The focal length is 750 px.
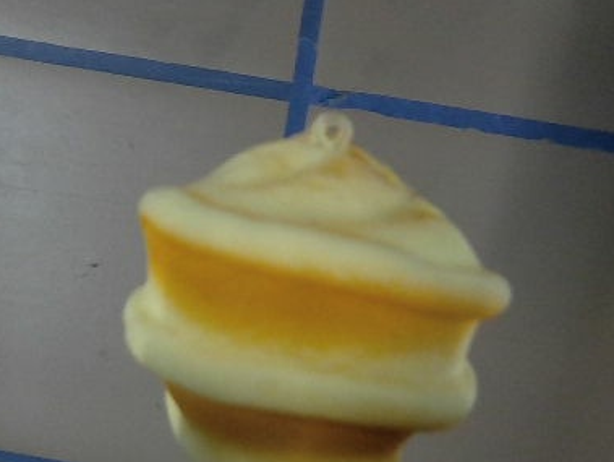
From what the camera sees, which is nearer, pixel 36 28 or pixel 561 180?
pixel 36 28

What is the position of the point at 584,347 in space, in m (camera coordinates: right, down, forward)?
(0.145, 0.061, 0.420)

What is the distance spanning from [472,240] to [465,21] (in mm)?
111

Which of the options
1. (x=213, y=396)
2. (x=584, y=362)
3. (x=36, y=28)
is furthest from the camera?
(x=584, y=362)

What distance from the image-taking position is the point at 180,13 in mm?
361

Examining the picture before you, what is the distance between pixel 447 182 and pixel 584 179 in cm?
6.7

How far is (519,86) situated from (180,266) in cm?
29.2

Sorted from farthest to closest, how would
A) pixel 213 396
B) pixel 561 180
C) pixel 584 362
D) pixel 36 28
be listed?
pixel 584 362 → pixel 561 180 → pixel 36 28 → pixel 213 396

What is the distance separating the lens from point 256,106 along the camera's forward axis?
1.234 ft

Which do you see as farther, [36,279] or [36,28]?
[36,279]

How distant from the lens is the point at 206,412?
0.123 meters

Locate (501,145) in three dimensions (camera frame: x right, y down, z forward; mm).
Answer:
(96, -43, 385)

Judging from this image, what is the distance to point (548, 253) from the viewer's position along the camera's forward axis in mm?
404

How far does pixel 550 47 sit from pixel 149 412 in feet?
0.942

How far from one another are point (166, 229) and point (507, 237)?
30.3 cm

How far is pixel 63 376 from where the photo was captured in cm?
42.2

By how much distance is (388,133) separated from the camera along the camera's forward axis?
38.2cm

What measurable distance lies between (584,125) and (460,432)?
178 mm

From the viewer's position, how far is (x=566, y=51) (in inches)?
14.60

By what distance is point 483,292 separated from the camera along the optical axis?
0.483 ft

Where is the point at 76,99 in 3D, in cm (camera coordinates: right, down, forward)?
(-11.7, -6.7, 37.3)

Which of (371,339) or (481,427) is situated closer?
(371,339)

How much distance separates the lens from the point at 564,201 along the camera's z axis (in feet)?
1.296
